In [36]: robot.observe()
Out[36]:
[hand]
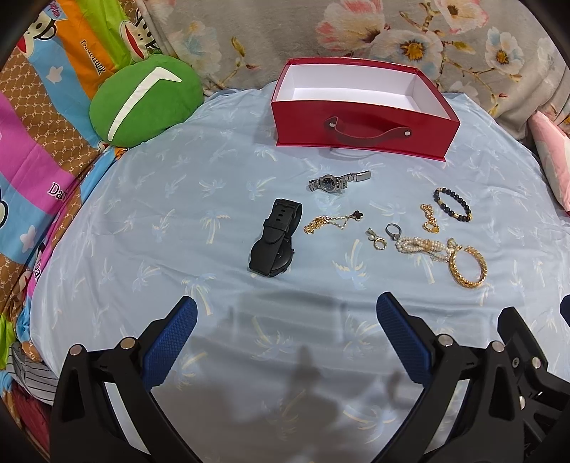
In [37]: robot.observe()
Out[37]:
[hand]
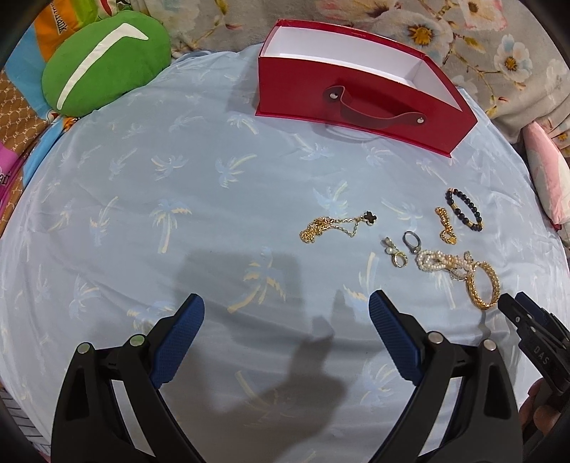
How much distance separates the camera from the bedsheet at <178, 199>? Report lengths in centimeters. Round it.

19 centimetres

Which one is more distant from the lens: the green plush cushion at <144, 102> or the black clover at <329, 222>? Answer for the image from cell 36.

The green plush cushion

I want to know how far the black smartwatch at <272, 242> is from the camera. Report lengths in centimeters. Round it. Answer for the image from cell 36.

22 centimetres

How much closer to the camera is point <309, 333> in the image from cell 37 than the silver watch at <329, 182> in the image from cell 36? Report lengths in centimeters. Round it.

14 centimetres

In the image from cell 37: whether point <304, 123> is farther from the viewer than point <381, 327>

Yes

